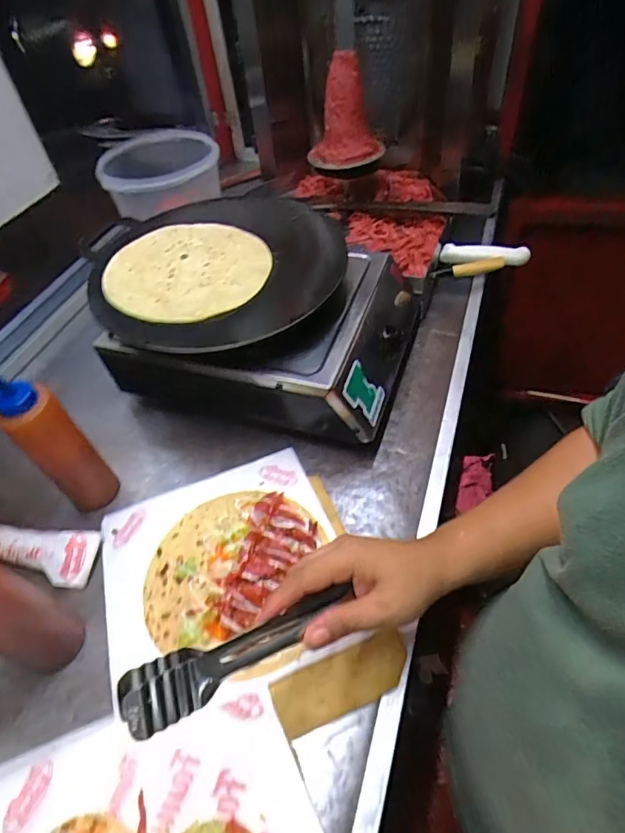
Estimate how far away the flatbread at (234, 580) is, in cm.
51.6
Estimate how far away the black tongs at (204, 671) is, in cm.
33.8
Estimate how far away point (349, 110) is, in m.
0.73
